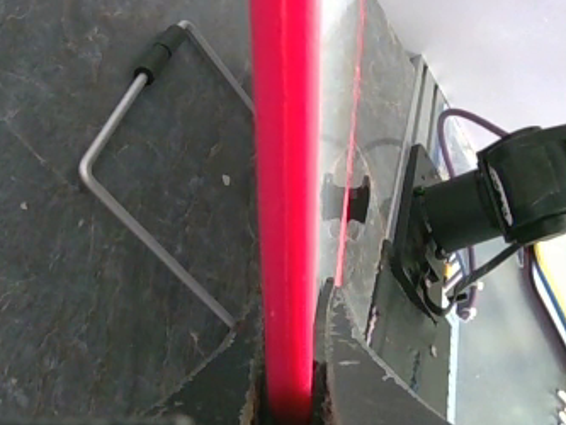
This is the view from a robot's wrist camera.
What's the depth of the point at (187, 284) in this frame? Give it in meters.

approximately 0.308 meters

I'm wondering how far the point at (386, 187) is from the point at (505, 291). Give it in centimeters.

approximately 30.2 centimeters

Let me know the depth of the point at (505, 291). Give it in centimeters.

approximately 78.6 centimeters

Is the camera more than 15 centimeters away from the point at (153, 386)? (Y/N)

Y

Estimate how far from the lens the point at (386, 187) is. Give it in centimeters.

approximately 57.0 centimeters

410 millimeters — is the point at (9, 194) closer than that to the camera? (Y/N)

Y

